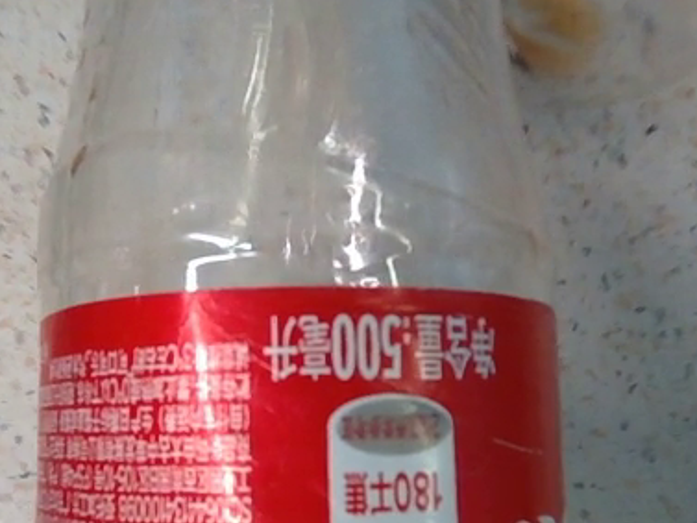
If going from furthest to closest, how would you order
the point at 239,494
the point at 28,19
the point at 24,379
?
the point at 28,19 → the point at 24,379 → the point at 239,494

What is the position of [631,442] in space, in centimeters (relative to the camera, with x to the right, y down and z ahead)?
(6.7, 4.3, 17.2)

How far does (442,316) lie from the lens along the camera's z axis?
6.7cm

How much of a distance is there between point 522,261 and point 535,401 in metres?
0.015

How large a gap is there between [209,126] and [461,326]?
33 mm

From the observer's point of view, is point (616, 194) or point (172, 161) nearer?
point (172, 161)

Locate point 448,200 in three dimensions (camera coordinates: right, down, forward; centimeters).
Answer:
(1.0, -0.6, 7.4)

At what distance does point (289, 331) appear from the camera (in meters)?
0.063

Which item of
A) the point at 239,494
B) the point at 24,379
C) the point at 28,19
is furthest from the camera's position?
the point at 28,19

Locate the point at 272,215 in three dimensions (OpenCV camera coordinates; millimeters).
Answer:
(-7, -4, 69)

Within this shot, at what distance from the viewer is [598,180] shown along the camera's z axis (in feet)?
0.625

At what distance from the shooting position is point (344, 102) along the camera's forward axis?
7.7cm

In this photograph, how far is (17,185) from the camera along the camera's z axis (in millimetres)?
174

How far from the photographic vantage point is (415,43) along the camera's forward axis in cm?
8.4

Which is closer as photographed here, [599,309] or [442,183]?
[442,183]

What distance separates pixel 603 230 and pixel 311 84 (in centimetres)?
12.8

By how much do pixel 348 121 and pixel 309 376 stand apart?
0.092 feet

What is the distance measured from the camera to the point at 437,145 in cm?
7.8

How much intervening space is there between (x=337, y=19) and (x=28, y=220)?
0.119 m

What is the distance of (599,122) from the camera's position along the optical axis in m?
0.195

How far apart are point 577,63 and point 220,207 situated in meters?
0.155

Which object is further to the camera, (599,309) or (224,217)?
(599,309)

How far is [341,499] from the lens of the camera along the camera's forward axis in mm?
60
